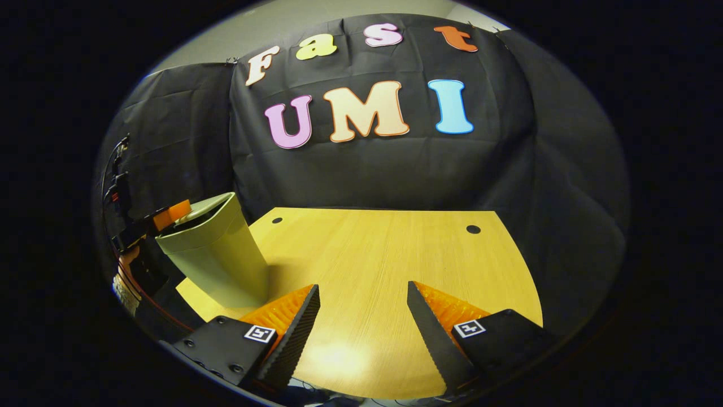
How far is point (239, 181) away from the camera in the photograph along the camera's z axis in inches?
40.95

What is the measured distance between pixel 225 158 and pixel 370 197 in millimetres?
1016

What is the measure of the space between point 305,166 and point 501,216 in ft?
3.246

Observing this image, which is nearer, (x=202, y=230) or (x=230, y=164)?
(x=202, y=230)

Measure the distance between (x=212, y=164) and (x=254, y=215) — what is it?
0.510 meters

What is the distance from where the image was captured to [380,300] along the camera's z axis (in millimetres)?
371

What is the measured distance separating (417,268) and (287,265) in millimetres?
363

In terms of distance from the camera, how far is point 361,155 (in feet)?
2.480

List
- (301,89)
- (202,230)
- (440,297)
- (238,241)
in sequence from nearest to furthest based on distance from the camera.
(440,297)
(202,230)
(238,241)
(301,89)

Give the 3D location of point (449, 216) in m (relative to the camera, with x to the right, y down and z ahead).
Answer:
(0.346, -0.025, 0.633)

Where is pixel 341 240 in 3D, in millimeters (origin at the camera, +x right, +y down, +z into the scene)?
(-50, 65, 592)

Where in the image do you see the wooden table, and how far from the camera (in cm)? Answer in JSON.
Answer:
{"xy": [384, 260], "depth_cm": 48.6}

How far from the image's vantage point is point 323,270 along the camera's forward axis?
1.565 ft

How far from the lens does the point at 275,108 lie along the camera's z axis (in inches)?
28.98

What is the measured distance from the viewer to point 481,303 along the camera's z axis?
0.298m

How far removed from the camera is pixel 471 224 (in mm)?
565

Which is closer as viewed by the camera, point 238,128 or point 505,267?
point 505,267

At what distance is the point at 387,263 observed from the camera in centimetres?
47.3
